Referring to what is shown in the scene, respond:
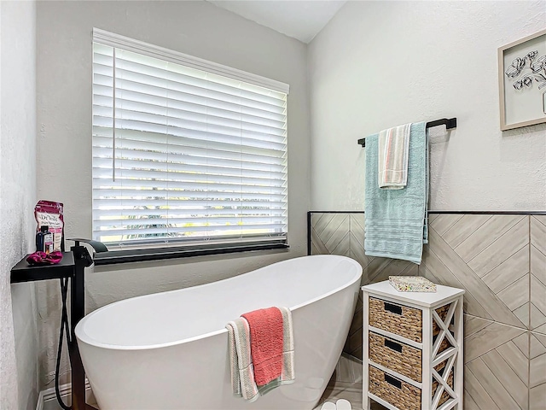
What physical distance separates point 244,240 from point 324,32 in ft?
6.36

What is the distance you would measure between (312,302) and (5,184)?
133 centimetres

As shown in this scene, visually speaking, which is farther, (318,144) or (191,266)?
(318,144)

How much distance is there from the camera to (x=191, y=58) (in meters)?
2.13

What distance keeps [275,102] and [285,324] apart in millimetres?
1898

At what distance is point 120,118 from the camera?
6.19 ft

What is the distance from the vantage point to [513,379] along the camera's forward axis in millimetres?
1437

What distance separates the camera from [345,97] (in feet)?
7.87

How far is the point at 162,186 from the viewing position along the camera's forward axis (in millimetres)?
2023

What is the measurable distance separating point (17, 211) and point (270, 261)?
1.75 m

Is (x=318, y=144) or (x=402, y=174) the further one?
(x=318, y=144)

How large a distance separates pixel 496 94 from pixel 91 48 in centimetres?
229

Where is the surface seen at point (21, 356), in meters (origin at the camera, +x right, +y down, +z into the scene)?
(-0.98, 0.59, 1.16)

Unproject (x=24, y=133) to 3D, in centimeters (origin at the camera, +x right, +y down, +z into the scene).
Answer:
(-107, -31, 128)

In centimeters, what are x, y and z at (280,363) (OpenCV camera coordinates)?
(3, 74, 139)

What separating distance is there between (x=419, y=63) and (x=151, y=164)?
1848 mm

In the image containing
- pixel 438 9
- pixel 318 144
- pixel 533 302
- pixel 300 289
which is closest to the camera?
pixel 533 302

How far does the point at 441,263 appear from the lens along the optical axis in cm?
174

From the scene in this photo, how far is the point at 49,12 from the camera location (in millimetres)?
1692

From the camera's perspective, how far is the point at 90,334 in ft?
4.37

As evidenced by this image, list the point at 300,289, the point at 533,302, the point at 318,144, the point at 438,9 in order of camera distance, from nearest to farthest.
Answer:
the point at 533,302 → the point at 438,9 → the point at 300,289 → the point at 318,144

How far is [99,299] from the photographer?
71.4 inches

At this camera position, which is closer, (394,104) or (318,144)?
(394,104)
